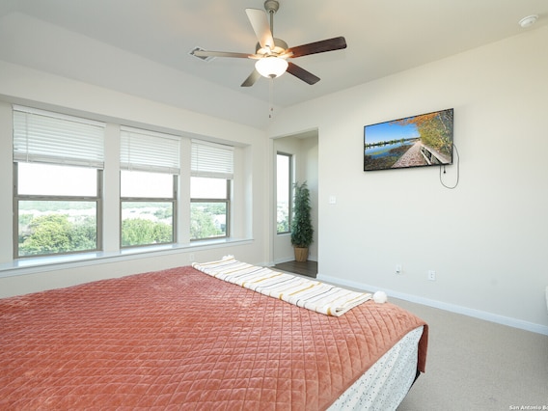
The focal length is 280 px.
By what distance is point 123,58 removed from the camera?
311 cm

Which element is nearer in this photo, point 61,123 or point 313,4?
point 313,4

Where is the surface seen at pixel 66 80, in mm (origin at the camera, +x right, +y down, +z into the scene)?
(-2238, -1348, 3069)

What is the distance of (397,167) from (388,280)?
149cm

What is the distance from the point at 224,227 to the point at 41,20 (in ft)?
11.4

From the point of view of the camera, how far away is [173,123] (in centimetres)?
396

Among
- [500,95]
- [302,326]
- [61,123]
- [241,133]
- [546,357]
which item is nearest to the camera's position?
[302,326]

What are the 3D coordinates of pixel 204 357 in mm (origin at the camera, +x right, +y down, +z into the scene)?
(-281, 614, 1125)

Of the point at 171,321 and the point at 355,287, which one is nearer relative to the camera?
the point at 171,321

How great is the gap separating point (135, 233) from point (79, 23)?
99.4 inches

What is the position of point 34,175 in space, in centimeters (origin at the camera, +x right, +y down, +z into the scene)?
(-269, -34, 322)

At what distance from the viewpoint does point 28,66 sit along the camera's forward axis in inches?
111

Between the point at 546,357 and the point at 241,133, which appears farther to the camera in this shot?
the point at 241,133

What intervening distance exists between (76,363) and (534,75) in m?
4.05

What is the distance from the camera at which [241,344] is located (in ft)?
3.99

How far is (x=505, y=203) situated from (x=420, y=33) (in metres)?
1.91

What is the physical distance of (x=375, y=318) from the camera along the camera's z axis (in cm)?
149

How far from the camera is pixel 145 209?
4117 millimetres

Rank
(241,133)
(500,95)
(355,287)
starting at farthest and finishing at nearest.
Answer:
(241,133), (355,287), (500,95)

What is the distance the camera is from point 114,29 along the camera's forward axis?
266cm

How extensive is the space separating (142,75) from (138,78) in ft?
0.20

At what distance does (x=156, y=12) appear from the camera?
2419 mm

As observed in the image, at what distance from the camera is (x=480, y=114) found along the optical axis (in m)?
2.87
